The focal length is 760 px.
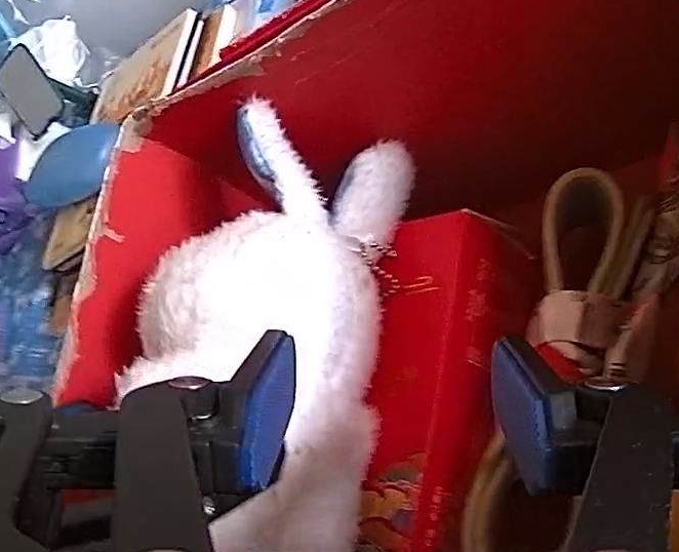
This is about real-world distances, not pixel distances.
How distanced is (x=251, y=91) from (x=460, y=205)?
0.09 m

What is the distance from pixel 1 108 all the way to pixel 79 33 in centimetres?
13.5

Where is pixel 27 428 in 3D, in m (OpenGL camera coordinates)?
(-0.038, -0.019, -0.086)

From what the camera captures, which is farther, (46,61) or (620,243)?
(46,61)

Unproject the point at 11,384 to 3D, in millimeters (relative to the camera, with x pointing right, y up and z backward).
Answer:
(-270, -96, -589)

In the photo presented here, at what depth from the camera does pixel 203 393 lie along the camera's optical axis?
0.348ft

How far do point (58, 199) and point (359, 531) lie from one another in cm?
44.5

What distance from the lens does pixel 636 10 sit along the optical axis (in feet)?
0.67

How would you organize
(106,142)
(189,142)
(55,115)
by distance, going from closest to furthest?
(189,142) → (106,142) → (55,115)

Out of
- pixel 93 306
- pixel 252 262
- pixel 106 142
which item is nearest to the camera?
pixel 252 262

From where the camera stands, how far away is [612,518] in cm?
6.7

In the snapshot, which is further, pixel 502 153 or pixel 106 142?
pixel 106 142

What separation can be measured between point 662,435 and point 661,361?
0.504 feet

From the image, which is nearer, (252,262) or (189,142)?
(252,262)

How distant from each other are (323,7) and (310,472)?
0.444 feet

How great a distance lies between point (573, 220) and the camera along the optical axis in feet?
0.77

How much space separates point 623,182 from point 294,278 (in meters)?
0.13

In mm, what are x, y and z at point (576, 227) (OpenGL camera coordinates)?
(75, 14, -235)

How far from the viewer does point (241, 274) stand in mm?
218

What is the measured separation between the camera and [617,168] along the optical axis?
270mm

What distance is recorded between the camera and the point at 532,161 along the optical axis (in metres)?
0.27

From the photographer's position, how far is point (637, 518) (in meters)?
0.07

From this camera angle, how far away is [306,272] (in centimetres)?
22.3
